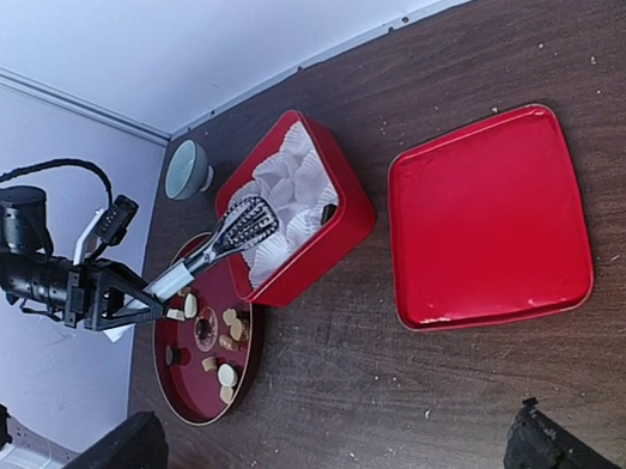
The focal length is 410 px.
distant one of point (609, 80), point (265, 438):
point (265, 438)
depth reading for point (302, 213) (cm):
48.5
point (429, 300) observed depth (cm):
36.6
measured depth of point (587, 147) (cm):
28.5
